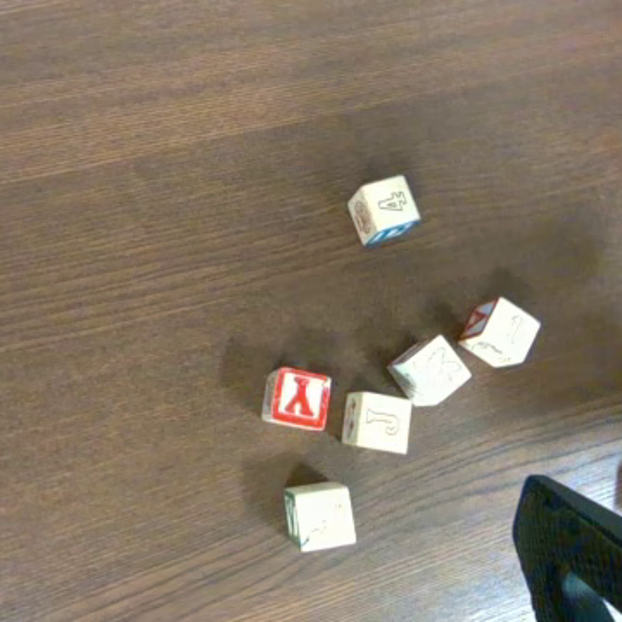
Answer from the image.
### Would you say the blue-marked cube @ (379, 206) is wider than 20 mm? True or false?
true

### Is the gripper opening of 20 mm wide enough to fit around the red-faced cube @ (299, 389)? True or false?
false

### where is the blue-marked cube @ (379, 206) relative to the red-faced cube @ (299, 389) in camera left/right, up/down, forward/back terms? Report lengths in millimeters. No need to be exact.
52 mm to the right, then 108 mm up, then 31 mm forward

